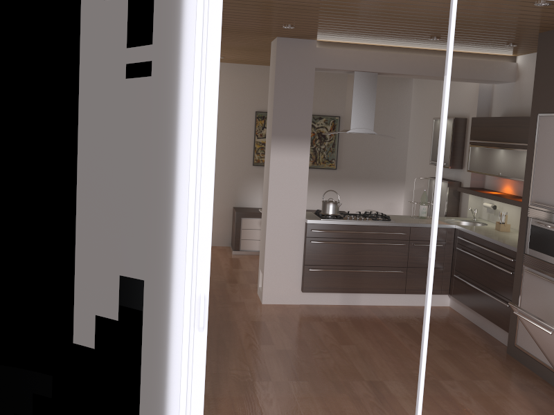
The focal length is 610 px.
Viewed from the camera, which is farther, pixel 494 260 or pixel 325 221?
pixel 325 221

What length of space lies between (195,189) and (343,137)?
6.80m

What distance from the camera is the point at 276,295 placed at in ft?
20.9

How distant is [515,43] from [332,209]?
2331mm

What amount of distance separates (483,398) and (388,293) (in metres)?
2.15

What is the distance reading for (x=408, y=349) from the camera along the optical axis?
5.27 m

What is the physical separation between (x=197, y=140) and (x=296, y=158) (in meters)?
3.62

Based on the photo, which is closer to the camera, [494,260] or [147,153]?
[147,153]

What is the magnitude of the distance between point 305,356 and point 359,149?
4919mm

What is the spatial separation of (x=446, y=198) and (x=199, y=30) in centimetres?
530

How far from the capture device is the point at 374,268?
252 inches

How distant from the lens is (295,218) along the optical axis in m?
6.27

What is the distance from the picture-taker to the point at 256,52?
7409 millimetres

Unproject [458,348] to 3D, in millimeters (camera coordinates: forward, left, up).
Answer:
(5362, -1567, -1225)

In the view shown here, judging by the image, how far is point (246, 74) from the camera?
8.89m

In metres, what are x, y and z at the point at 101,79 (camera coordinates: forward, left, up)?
(2.52, 0.72, 0.53)

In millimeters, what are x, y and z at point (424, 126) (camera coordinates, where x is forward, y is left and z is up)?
(8817, -2114, 1160)

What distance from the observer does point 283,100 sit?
609cm

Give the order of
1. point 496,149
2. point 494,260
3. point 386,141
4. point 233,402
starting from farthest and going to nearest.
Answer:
point 386,141 → point 496,149 → point 494,260 → point 233,402

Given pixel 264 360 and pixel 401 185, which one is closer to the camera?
pixel 264 360

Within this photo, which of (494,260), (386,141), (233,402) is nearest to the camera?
(233,402)

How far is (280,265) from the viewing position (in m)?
6.32

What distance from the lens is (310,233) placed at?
246 inches
